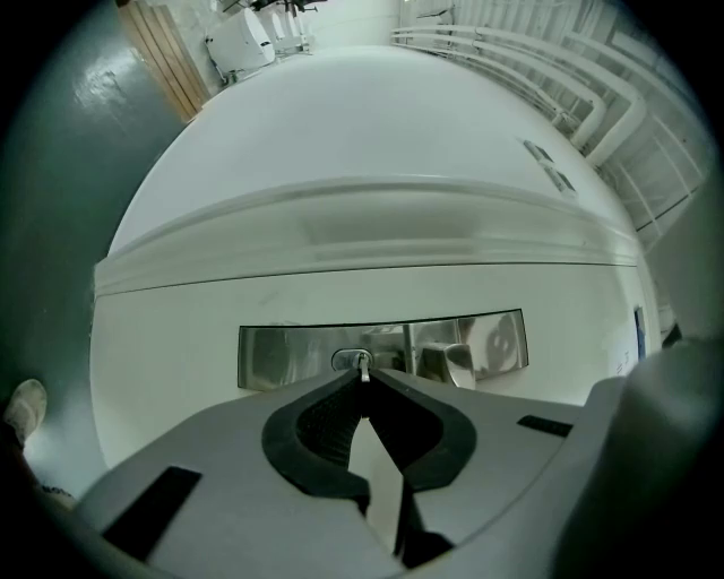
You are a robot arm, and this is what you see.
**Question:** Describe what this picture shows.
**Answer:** A gripper with dark fingers is held at a shiny metal plate set into a large white surface, with white pipes in the background and a person's shoe on the floor to the left.

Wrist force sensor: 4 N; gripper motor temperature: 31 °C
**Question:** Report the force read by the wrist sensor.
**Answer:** The wrist force sensor reads 4 N.

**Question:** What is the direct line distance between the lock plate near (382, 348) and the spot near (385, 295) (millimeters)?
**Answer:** roughly 51mm

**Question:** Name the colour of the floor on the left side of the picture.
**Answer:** Dark grey-green.

